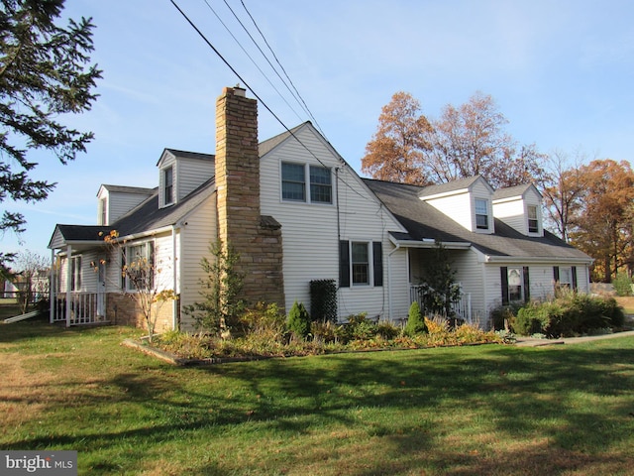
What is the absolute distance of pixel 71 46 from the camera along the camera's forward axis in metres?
8.84

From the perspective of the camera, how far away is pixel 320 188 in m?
15.1

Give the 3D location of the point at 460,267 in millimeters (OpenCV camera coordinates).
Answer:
(5296, 1081, 18266)

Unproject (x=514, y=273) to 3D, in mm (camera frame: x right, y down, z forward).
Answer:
(7531, 1340, 18812)

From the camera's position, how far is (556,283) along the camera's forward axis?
776 inches

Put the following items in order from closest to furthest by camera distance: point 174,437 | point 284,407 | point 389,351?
point 174,437 < point 284,407 < point 389,351

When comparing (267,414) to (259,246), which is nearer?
(267,414)

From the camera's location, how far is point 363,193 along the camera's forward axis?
15906 mm

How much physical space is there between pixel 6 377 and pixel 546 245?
2089cm

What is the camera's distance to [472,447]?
496 centimetres

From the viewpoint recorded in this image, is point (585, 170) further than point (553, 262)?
Yes

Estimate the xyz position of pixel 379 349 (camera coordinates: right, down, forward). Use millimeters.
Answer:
(1372, 2430, 10766)

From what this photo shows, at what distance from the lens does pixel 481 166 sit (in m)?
37.7

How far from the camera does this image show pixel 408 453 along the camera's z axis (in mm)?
4793

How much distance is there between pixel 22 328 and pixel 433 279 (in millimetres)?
12623

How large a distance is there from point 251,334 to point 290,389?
3.50 metres

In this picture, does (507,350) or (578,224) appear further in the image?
(578,224)

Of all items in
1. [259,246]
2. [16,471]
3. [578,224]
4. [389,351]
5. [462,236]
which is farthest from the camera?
[578,224]

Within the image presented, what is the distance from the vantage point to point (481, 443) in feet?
16.7

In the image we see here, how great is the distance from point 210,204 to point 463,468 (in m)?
9.70

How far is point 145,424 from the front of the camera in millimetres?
5633

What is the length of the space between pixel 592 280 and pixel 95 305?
4677cm

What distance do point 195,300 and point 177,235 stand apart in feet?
5.65
